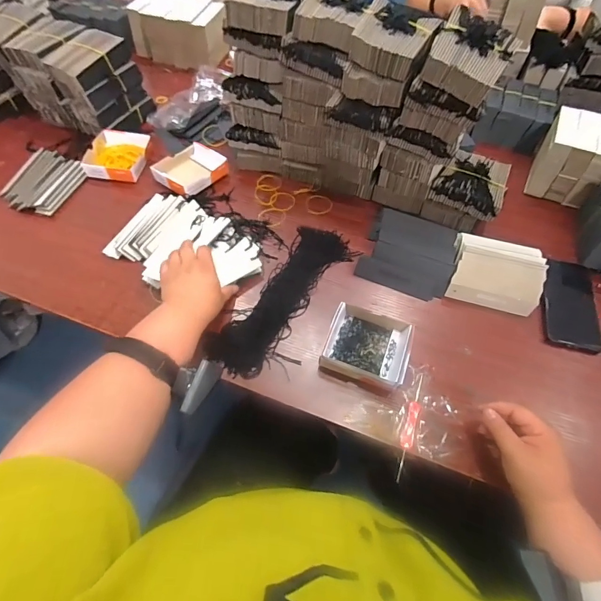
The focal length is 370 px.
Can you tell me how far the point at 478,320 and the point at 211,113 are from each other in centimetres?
70.3

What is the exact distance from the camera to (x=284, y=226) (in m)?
0.677

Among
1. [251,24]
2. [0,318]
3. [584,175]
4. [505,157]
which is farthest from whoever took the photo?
[0,318]

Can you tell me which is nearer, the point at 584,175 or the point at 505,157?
the point at 584,175

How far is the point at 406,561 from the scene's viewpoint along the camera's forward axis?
0.300 metres

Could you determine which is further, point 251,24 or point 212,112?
point 212,112

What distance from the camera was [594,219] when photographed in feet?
2.101

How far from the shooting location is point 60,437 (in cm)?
33.1

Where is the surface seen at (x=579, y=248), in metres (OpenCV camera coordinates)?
(0.482, -0.090, 0.657)

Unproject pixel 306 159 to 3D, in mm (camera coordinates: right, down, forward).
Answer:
(11, -266, 716)

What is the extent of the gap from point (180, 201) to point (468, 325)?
542 mm

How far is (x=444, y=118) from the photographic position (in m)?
0.564

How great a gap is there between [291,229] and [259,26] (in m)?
0.304

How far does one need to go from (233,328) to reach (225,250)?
139mm

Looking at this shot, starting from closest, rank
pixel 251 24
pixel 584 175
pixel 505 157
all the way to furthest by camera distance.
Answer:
pixel 251 24 < pixel 584 175 < pixel 505 157

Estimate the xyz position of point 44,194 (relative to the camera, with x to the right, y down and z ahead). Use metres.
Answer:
(-0.464, -0.191, 0.678)

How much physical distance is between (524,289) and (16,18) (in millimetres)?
1094

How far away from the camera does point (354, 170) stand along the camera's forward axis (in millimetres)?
684

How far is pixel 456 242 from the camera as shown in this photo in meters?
0.657

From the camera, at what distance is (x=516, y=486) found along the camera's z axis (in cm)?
41.0

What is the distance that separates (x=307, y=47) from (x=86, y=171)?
461mm

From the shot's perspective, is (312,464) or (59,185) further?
(59,185)

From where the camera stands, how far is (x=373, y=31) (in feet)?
1.789
